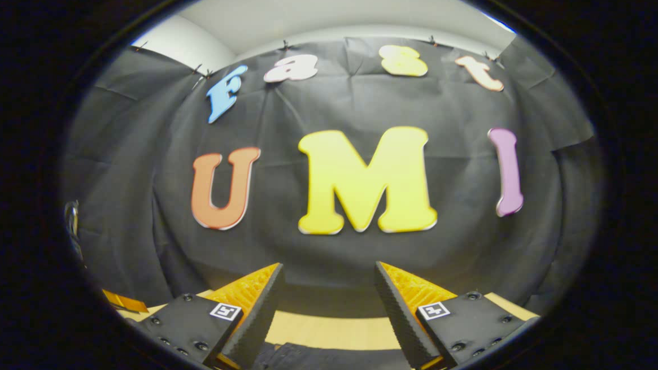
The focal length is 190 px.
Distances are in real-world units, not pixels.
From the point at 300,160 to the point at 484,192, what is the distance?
59.7 cm

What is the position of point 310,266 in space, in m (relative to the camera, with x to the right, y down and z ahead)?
(-0.053, 0.271, 0.479)

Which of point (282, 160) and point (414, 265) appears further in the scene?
point (282, 160)

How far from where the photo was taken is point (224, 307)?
63 mm

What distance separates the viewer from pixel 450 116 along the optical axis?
481 mm

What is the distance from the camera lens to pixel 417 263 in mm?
427

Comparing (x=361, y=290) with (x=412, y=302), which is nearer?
(x=412, y=302)

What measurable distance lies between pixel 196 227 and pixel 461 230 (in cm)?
86.8

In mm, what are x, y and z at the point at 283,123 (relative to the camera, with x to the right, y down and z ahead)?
(-153, -236, 565)

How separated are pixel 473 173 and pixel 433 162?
15.0cm

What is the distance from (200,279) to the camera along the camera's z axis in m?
0.449

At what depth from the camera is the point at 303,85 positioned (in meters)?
0.576

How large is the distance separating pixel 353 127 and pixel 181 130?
70.9 centimetres

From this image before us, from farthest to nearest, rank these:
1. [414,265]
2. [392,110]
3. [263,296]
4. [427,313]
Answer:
[392,110], [414,265], [263,296], [427,313]

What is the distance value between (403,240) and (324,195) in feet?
0.859

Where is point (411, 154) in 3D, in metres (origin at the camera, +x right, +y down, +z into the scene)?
(0.234, -0.100, 0.472)

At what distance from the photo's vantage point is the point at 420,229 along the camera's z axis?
0.433 meters

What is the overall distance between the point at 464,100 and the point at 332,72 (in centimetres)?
53.3

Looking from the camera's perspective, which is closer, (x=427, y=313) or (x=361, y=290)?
(x=427, y=313)

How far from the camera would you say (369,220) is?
46.1 centimetres

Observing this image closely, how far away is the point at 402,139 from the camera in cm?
48.4

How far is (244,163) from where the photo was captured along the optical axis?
0.563 m

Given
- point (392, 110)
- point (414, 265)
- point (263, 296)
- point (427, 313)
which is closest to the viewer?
point (427, 313)
